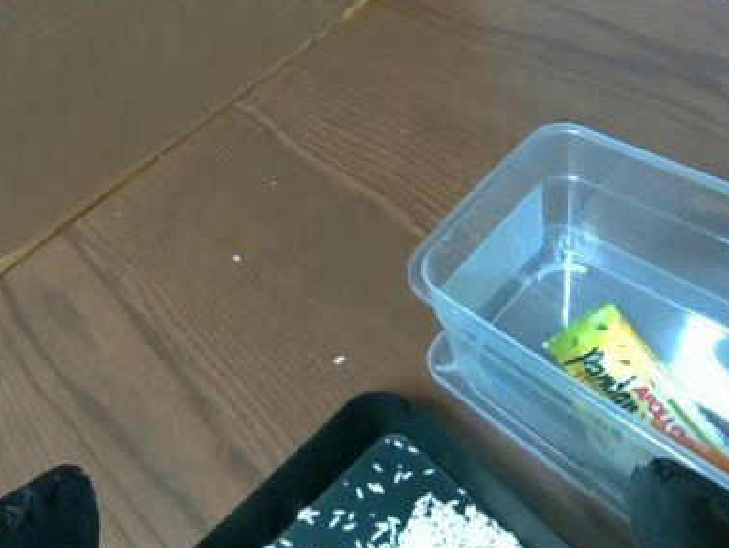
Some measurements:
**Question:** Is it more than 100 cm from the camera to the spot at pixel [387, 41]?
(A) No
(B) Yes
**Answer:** A

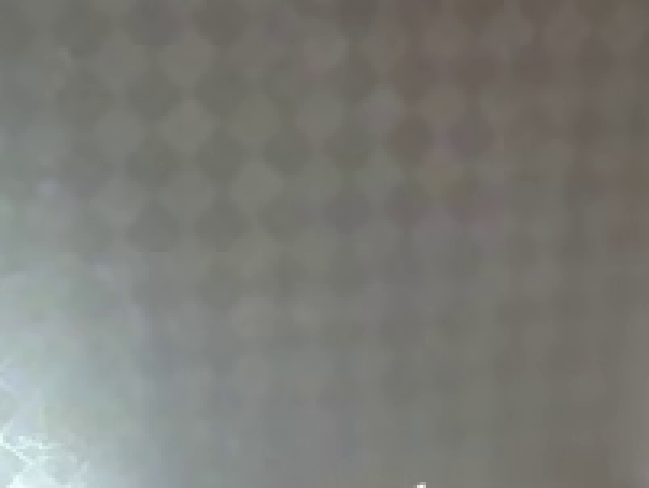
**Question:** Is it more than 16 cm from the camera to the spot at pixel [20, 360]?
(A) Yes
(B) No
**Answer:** A

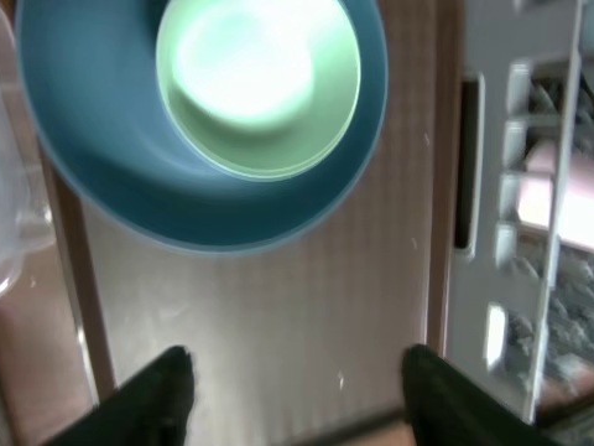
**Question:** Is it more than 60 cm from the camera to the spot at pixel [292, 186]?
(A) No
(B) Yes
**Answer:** A

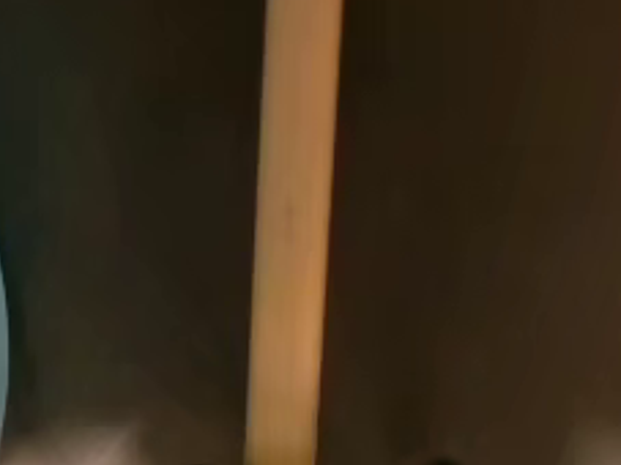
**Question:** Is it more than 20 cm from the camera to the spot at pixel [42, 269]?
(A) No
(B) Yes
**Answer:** A

